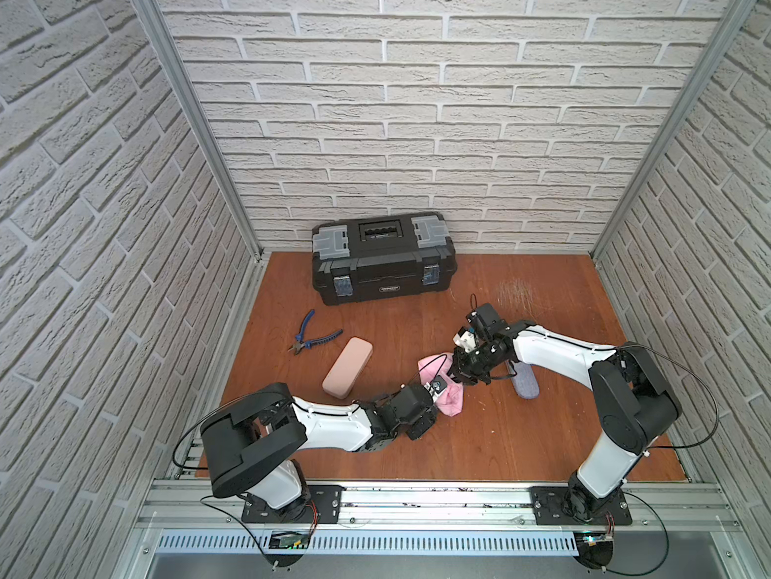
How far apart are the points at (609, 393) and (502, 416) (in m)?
0.443
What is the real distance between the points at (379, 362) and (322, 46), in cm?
76.7
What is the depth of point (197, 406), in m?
0.936
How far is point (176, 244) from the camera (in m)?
0.836
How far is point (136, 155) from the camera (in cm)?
71.1
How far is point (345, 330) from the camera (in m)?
1.038
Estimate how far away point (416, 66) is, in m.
0.818
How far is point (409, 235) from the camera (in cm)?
103.4
